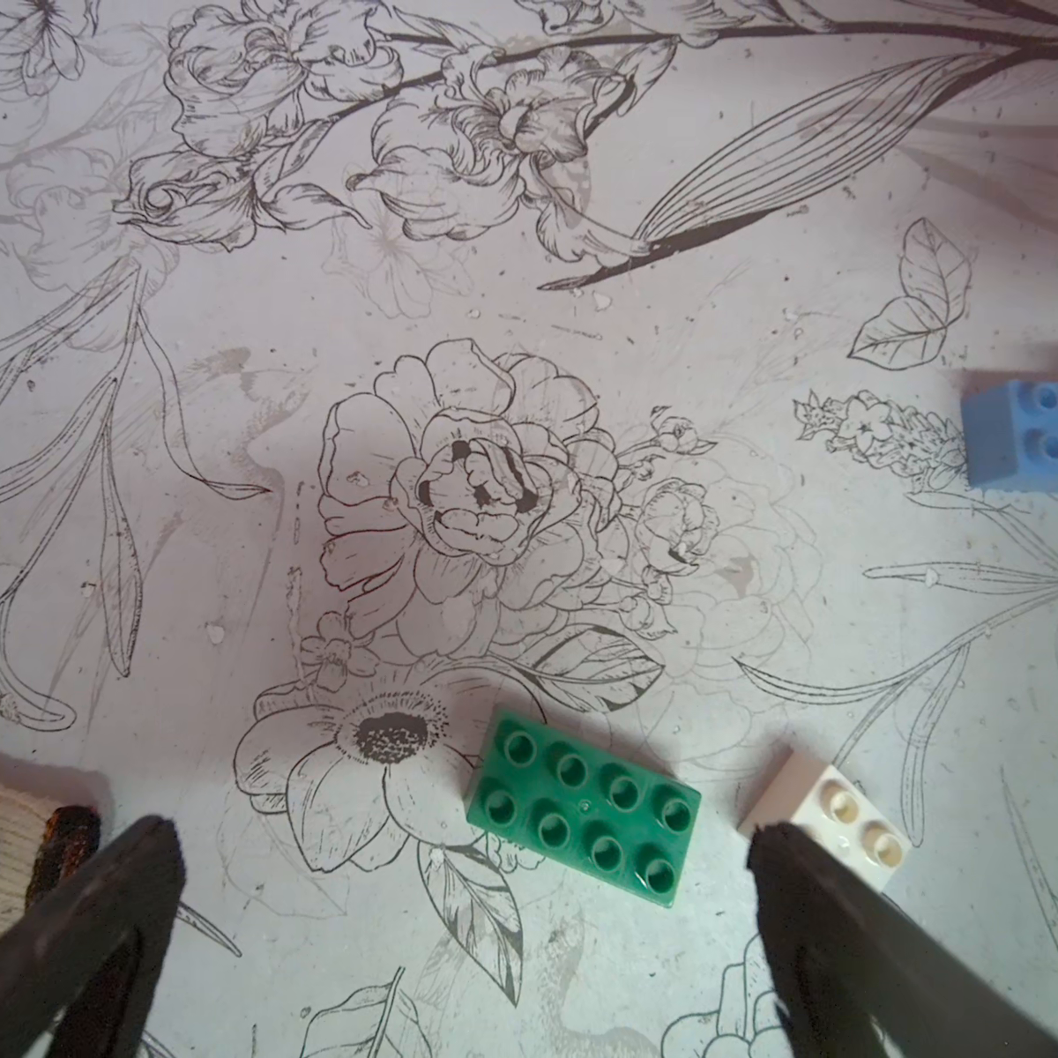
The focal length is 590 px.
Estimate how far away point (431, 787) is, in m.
0.19
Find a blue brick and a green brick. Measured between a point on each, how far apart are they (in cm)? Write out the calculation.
Blue brick: at (1036, 438), depth ~ 19.9 cm
Green brick: at (607, 817), depth ~ 17.3 cm
Offset across the image ~ 18.5 cm
Depth offset = 19.9 - 17.3 = 2.6 cm
Total distance = sqrt(offset across the image**2 + depth offset**2) = sqrt(18.5**2 + 2.6**2) = 18.7 cm
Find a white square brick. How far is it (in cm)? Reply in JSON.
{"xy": [812, 799], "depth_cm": 17.7}
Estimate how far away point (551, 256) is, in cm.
22.5
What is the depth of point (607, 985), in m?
0.18
